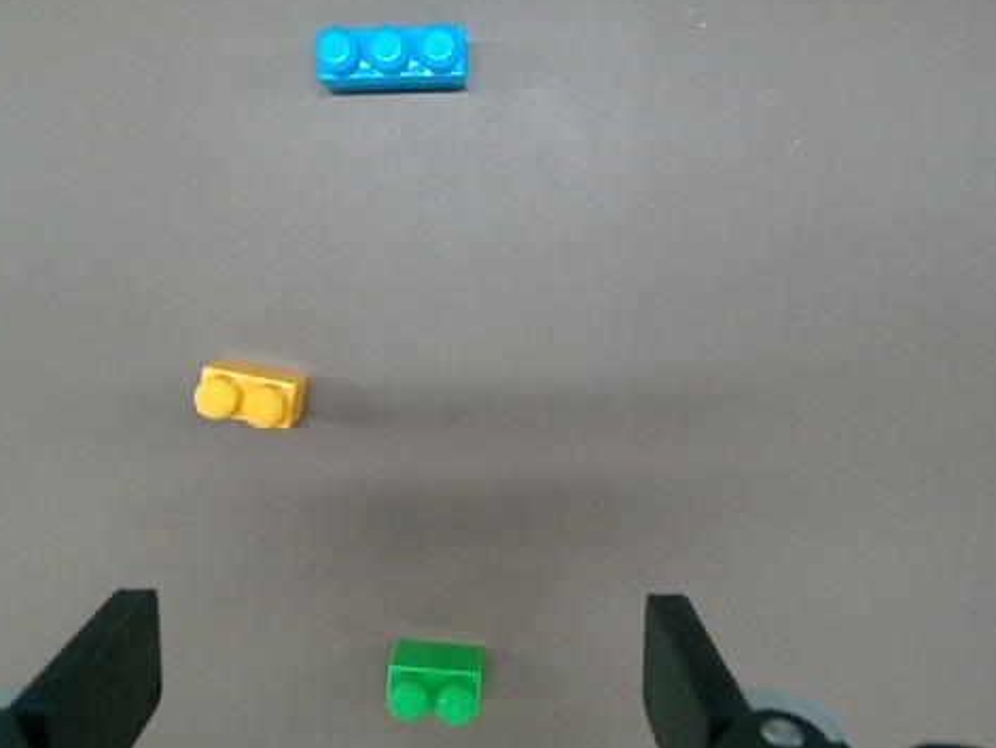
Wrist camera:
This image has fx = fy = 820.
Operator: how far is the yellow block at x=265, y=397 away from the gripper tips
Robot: 37.8 centimeters
